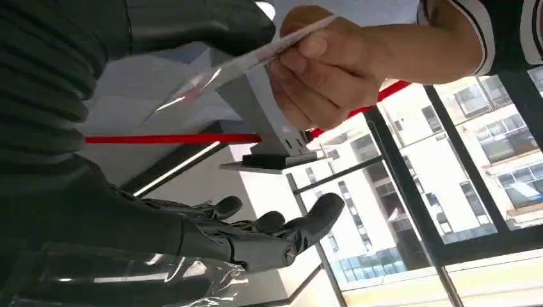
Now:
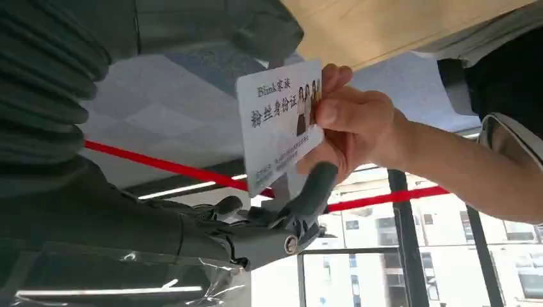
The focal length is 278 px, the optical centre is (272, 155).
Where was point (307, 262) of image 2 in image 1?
[303, 198]
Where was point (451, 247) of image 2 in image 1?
[424, 140]
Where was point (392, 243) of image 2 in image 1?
[372, 156]
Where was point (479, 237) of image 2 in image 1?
[446, 122]
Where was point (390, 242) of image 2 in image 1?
[371, 156]
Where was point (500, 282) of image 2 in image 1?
[469, 157]
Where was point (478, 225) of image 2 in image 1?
[443, 112]
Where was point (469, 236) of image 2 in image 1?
[434, 129]
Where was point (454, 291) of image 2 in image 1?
[435, 178]
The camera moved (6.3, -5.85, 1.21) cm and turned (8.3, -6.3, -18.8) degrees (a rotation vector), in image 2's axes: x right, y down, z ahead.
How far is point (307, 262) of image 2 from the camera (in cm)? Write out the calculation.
Same point in image 1: (303, 198)
Lens distortion: small
Corrected for the turn = (303, 198) rotated by (-8.3, 6.3, 18.8) degrees = (312, 254)
Disparity in y = 254 - 262 = -8 px, too small to triangulate
Estimated depth: about 388.1 cm
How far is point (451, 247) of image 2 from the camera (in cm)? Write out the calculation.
Same point in image 1: (424, 140)
Lens distortion: small
Corrected for the turn = (424, 140) rotated by (-8.3, 6.3, 18.8) degrees = (458, 240)
Disparity in x = 458 - 451 = 7 px, too small to triangulate
Estimated depth: about 293.0 cm
